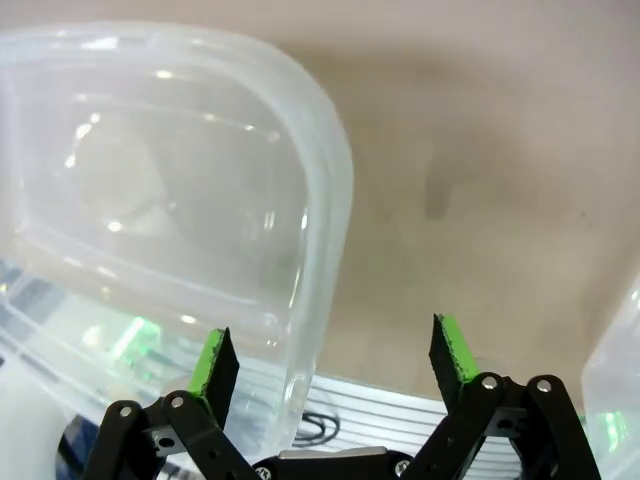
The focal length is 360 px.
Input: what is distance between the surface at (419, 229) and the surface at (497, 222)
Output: Roughly 1.6 in.
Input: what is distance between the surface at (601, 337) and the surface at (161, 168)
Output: Roughly 11.8 in.
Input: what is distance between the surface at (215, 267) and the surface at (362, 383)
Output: Roughly 5.1 in.
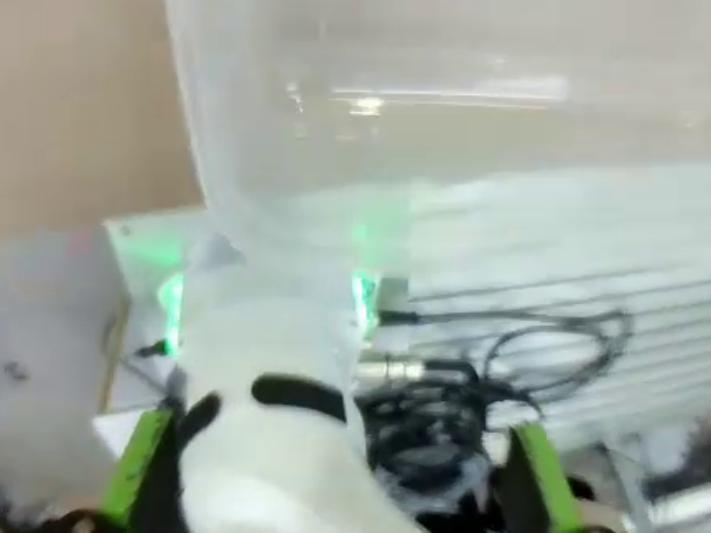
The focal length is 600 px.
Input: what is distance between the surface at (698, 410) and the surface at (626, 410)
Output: Roughly 5.7 in.
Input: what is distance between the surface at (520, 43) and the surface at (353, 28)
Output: Roughly 3.3 in.
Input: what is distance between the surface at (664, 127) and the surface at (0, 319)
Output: Roughly 63.6 in.
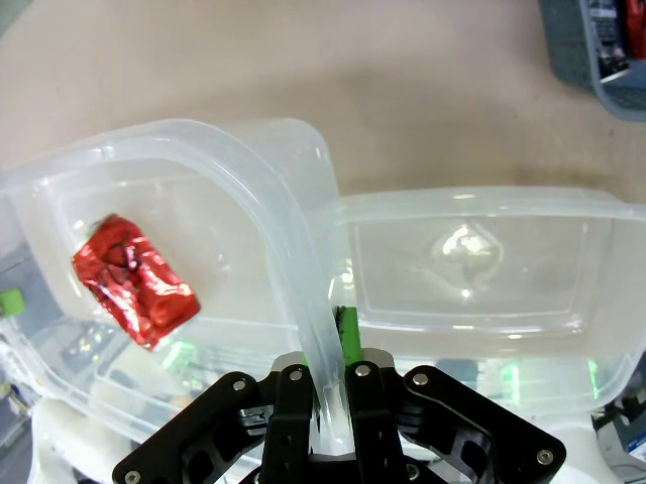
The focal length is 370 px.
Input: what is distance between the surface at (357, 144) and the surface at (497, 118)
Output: Roughly 5.0 in.
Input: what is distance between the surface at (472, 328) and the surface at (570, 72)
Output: Roughly 11.0 in.
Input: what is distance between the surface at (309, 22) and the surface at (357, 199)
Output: Roughly 6.8 in.
